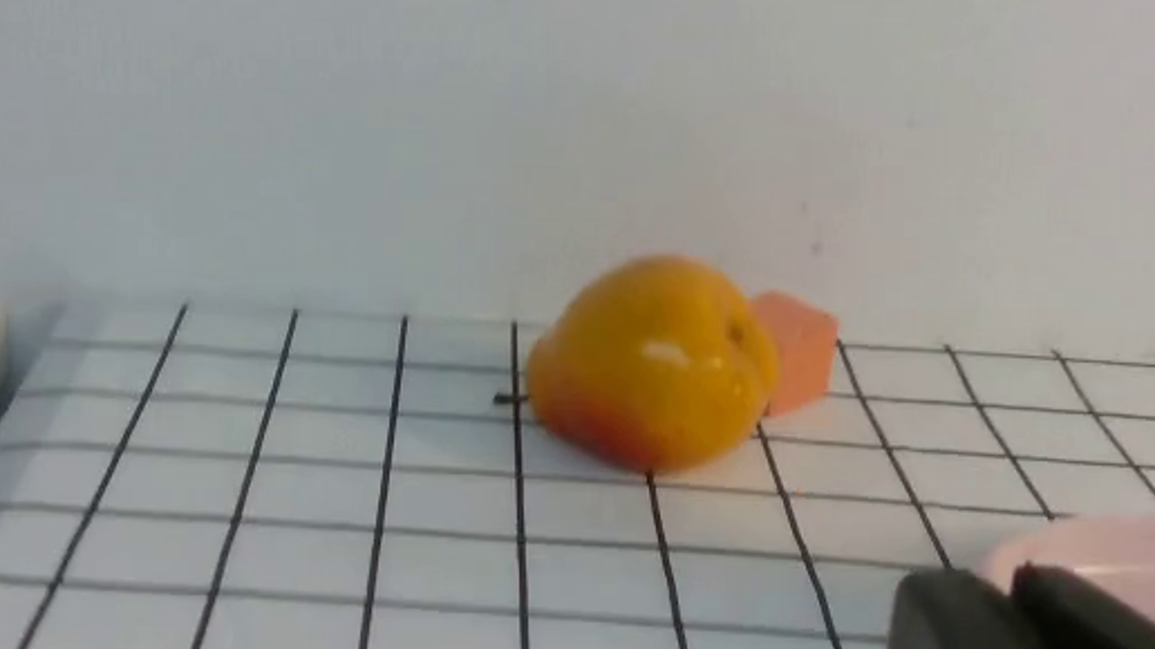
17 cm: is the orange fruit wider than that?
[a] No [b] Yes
[a]
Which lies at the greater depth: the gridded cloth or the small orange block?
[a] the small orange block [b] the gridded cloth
[a]
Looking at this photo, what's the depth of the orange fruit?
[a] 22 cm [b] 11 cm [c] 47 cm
[c]
